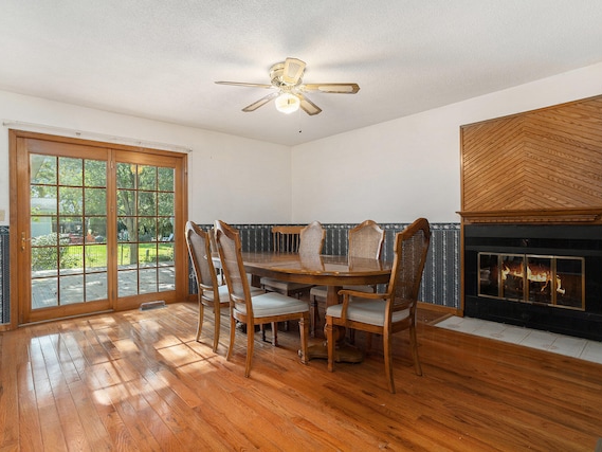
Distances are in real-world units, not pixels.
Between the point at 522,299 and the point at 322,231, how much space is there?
211cm

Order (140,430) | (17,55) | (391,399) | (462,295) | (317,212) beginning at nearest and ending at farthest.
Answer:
(140,430) → (391,399) → (17,55) → (462,295) → (317,212)

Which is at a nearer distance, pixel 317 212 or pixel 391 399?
pixel 391 399

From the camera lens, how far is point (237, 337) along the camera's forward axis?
2982mm

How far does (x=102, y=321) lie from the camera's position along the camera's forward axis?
348 cm

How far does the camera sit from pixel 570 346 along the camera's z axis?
2771mm

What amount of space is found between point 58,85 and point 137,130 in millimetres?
1018

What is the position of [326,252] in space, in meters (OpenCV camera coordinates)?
(0.41, 0.43, 5.28)

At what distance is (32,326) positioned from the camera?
3301 millimetres

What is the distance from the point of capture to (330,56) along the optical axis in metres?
2.63

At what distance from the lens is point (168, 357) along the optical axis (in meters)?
2.50

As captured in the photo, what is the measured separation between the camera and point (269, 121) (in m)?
4.29

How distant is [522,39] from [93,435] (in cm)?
369

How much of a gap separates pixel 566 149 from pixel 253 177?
12.7ft

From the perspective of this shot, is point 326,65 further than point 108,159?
No

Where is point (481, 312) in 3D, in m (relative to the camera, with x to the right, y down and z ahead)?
(1.94, 0.93, 3.53)

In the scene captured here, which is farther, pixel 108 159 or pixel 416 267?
pixel 108 159

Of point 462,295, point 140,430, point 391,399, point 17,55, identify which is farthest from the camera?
point 462,295

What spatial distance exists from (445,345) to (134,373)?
8.05 ft

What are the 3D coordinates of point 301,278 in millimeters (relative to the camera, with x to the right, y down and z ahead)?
(-2, 356, 2184)

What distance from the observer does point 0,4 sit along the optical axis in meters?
1.93

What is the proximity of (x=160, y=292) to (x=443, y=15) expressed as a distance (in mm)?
4197

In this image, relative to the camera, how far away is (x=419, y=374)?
219 cm
